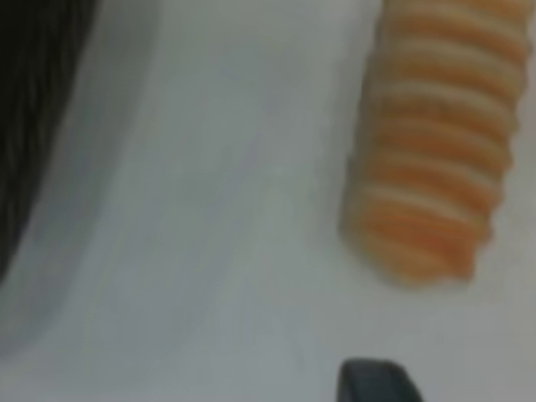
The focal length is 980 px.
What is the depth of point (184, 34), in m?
0.457
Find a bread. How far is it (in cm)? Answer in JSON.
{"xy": [448, 68], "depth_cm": 39.7}
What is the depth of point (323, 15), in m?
0.454
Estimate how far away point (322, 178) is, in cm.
43.1
